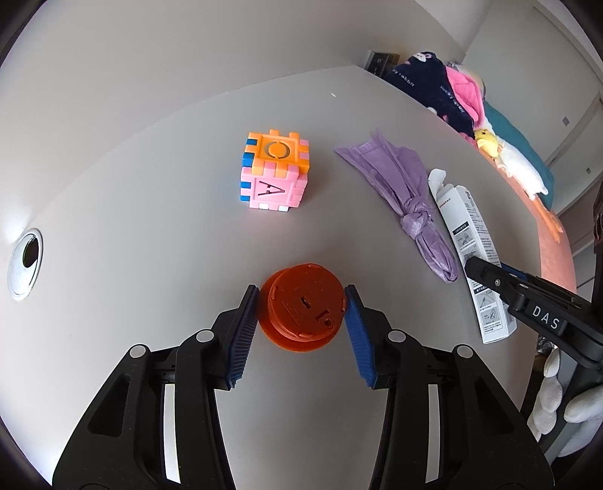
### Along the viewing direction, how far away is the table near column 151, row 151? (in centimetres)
It's about 15.8 cm away.

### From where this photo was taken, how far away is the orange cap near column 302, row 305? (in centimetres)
Approximately 9.7 cm.

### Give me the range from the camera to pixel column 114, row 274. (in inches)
It's 4.3 in away.

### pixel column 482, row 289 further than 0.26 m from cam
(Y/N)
N

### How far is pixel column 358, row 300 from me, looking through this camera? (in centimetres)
The camera is 10.0 cm from pixel column 358, row 300.

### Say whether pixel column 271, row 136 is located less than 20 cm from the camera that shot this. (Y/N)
Y

